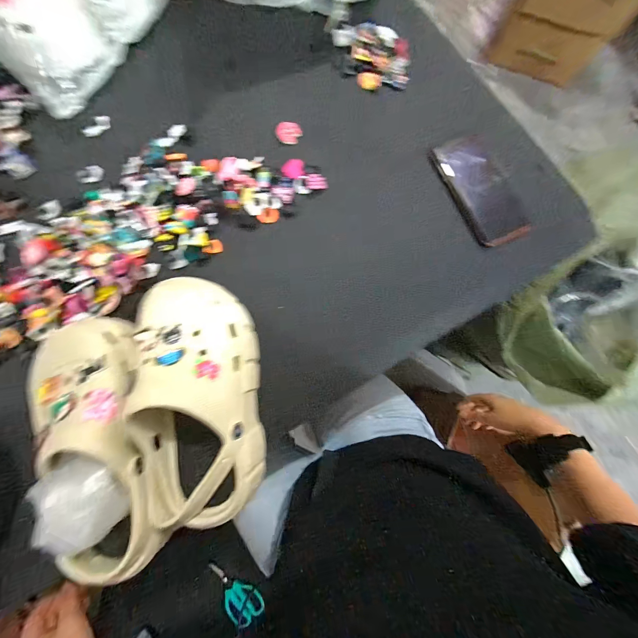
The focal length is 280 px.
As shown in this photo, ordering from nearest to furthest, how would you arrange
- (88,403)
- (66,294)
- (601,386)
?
(88,403), (66,294), (601,386)

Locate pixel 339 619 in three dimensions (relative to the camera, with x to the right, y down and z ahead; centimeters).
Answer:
(3.1, 44.9, 42.1)

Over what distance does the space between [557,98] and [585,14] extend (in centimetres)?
24.2

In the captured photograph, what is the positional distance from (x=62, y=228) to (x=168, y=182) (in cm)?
15.8

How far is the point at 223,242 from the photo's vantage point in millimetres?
412

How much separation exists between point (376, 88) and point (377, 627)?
2.607 ft

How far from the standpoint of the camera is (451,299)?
0.573m

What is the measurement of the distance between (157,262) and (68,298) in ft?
0.384

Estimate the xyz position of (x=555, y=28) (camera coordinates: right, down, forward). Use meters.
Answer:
(0.922, -1.136, 1.100)

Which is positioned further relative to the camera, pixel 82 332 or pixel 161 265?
pixel 161 265

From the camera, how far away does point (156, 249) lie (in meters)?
0.396

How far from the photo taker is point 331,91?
17.59 inches

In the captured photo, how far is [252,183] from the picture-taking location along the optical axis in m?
0.396

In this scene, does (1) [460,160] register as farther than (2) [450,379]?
No

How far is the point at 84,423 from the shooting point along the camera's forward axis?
268 millimetres

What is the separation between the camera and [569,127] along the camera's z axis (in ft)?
3.887

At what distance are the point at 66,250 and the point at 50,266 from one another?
30 mm

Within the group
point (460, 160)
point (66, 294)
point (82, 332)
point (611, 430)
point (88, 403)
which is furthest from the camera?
point (611, 430)

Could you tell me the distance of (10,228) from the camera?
404mm

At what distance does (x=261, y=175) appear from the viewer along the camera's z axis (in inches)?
15.80

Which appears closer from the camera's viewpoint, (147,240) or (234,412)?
(234,412)

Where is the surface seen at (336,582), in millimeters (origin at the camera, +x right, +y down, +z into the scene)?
(27, 414, 442)

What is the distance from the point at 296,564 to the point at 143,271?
51.9cm
